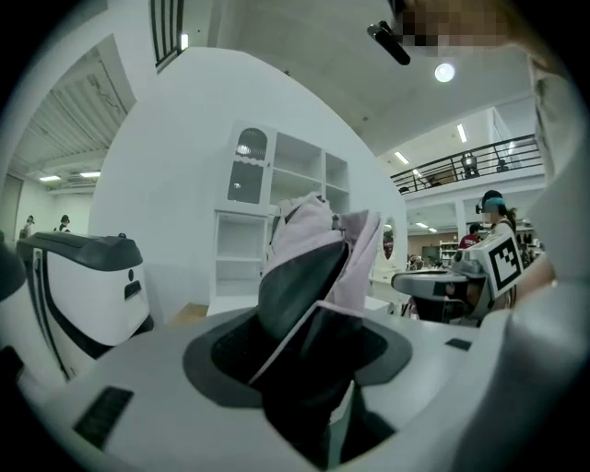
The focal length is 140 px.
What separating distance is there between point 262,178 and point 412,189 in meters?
4.36

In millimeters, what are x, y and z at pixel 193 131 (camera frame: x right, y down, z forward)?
(-792, -809, 774)

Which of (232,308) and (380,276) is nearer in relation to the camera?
(232,308)

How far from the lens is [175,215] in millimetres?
744

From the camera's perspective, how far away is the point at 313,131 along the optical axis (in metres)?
1.23

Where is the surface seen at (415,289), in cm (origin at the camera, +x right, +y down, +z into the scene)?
(16.3, 7.4, 14.9)

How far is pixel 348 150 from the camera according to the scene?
4.714 feet

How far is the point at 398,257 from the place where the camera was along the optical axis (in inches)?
68.50

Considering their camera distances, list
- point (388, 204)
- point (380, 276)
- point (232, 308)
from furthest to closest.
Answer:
point (388, 204), point (380, 276), point (232, 308)

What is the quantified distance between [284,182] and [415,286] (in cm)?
96.2

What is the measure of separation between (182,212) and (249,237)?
49.1cm

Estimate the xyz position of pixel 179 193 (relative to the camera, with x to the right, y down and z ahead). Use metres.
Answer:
(-0.784, -0.289, 0.754)

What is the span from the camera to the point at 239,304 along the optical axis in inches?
26.07

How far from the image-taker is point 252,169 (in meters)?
0.74

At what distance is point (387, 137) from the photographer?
3.35m

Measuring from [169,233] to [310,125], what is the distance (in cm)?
157.3

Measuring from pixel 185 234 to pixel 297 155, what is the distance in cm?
103.1

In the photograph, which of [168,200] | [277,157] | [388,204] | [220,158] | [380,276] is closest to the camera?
[168,200]

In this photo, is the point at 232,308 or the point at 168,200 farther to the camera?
the point at 168,200

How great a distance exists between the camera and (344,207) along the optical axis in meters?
1.09

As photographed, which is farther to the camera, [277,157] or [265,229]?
[277,157]

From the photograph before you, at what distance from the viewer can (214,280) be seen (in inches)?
25.36

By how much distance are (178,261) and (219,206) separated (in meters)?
0.50
